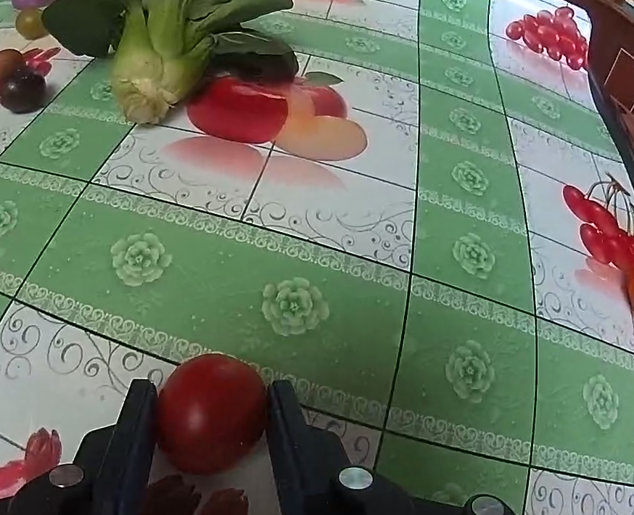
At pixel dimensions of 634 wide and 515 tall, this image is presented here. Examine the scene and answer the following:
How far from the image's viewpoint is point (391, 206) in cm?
18.6

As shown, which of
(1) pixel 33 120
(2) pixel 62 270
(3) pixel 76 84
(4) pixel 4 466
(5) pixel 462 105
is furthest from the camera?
(5) pixel 462 105

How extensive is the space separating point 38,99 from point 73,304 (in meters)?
0.130

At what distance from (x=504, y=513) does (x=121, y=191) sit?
170 mm

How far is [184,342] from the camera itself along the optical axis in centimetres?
13.6

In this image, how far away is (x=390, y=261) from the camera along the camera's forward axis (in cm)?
16.9

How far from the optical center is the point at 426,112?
0.769 ft

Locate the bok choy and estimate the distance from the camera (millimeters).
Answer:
(165, 33), 182 millimeters

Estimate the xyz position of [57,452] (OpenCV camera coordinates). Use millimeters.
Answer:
(-74, 59, 106)

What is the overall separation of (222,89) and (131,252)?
0.363 ft

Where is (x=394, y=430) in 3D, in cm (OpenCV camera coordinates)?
(2.6, 5.3, 13.1)

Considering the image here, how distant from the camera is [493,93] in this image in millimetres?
264

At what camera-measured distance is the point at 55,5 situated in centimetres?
16.9

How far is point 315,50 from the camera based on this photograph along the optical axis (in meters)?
0.257

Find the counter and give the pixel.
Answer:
(284, 228)

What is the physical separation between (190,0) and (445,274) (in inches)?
6.78

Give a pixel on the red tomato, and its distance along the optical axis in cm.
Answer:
[212, 410], 10.0 cm

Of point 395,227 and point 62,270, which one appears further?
point 395,227

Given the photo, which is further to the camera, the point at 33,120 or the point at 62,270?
the point at 33,120

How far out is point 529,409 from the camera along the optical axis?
14.3cm
